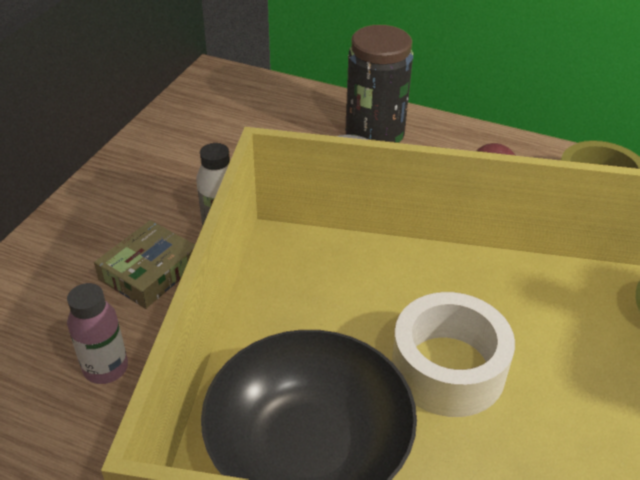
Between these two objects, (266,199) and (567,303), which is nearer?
(567,303)

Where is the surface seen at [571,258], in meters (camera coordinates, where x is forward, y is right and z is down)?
(0.825, 0.270, 0.020)

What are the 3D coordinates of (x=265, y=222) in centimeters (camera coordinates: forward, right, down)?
(86.2, -6.1, -2.0)

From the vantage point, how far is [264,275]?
0.801 meters

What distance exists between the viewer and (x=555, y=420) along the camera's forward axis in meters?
0.675

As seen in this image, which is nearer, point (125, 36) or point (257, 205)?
point (257, 205)

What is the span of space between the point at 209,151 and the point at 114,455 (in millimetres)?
357

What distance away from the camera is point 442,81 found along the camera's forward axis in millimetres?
1305

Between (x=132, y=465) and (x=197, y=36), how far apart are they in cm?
74.7

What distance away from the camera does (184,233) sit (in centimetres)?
85.1

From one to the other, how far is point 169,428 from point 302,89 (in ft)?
1.927

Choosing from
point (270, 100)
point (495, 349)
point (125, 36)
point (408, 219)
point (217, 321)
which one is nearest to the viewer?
point (495, 349)

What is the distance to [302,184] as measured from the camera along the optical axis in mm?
820

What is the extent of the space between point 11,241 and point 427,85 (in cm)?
75.9

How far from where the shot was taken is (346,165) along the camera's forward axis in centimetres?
79.3

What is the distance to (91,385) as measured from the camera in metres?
0.700

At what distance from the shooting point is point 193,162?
0.945 metres
